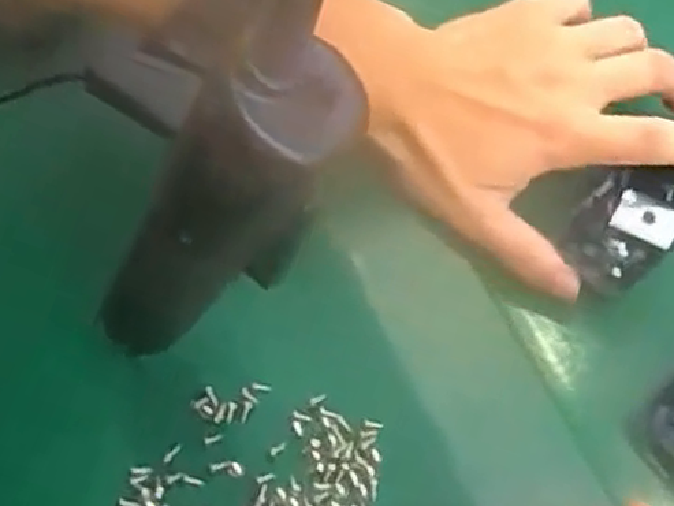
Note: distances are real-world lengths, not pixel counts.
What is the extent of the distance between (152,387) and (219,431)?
38 millimetres

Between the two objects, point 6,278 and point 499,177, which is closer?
point 499,177

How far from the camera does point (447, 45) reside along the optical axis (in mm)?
426

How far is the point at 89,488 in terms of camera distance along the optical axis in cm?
40.9

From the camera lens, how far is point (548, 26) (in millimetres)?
426

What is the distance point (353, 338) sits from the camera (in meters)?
0.424

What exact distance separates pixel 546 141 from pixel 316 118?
8.30 inches

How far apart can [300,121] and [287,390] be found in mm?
213

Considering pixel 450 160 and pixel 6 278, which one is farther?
pixel 6 278

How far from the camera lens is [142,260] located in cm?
31.8

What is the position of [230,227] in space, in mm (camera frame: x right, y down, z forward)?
(-31, -7, 282)

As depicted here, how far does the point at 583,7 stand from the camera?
437 mm

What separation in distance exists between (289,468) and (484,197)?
0.143m

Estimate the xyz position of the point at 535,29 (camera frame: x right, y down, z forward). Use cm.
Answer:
(8.8, -10.0, 42.6)

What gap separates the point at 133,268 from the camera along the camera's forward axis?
0.325m

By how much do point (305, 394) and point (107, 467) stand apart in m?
0.088

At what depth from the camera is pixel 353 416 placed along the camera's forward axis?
1.329ft

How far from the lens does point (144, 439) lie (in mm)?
414

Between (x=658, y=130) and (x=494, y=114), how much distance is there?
0.229ft

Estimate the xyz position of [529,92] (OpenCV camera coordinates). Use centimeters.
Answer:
(8.3, -7.0, 41.4)

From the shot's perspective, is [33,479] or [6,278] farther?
[6,278]
